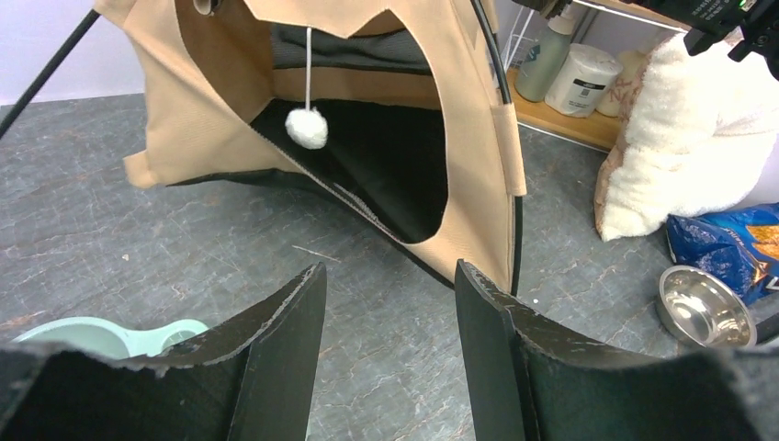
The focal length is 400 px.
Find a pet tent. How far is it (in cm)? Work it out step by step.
Location: (215, 119)
Edges: (147, 145), (519, 145)
Apparent size = 519 - 147 = 372 px
Actual size ≈ 32.1 cm
Distance from the camera = focal length * actual size / apparent size = 400 * 32.1 / 372 = 34.5 cm
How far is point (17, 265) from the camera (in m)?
0.458
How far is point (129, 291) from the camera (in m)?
0.462
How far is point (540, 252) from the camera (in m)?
0.607
